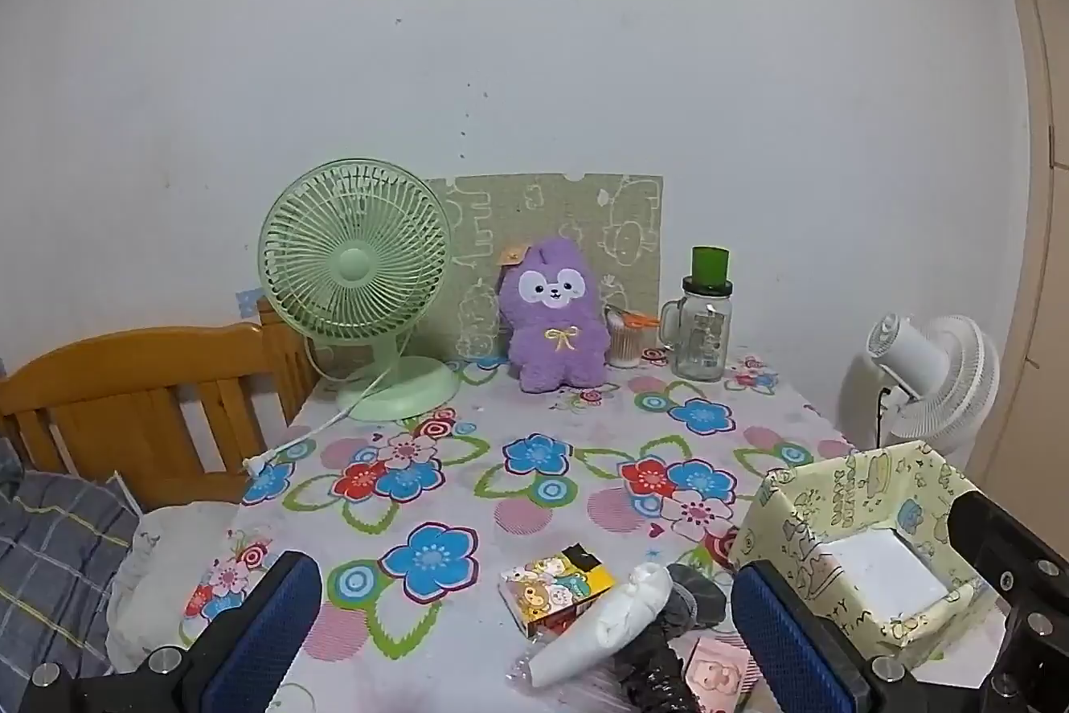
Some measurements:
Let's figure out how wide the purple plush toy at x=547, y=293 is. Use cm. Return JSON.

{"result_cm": 12.6}

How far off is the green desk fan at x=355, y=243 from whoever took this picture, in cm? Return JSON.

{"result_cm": 46.7}

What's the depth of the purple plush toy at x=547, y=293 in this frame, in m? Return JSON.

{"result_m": 0.651}

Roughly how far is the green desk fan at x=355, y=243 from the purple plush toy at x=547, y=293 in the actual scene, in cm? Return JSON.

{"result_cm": 27.6}

